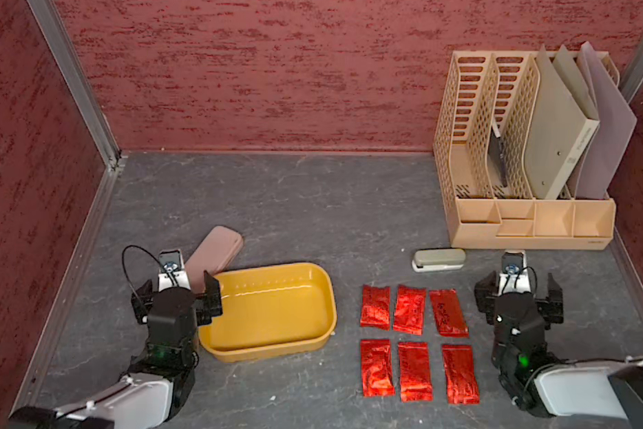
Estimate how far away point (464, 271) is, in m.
1.03
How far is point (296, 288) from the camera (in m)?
0.99
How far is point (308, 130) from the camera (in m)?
1.22
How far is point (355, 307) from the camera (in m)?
0.98
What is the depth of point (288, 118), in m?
1.19
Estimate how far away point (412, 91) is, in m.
1.14
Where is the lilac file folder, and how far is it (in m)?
(599, 171), 1.028 m
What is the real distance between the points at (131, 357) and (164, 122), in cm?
65.4
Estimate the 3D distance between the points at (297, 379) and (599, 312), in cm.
60.1
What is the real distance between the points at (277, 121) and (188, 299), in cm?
59.7
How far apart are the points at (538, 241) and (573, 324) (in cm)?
17.7
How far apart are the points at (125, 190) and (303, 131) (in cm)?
44.2
